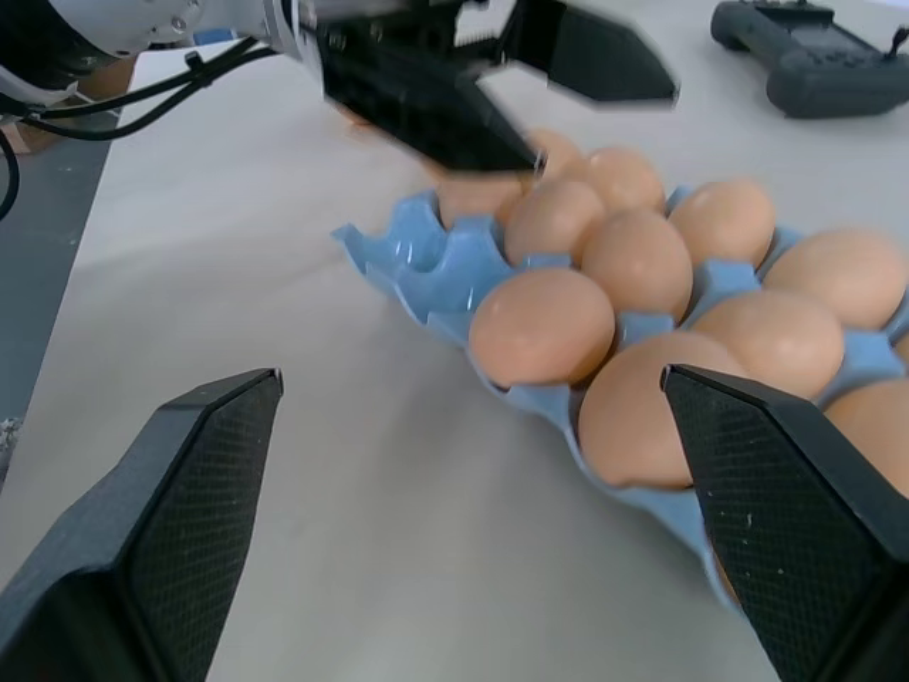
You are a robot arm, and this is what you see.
The real width of the tan-orange egg at pixel (635,255) is roughly 4 centimetres.
The distance from the camera to the tan-orange egg at pixel (635,255) is 20 centimetres.
The estimated depth of the light blue egg carton at pixel (436,270) from the camera is 22 centimetres.
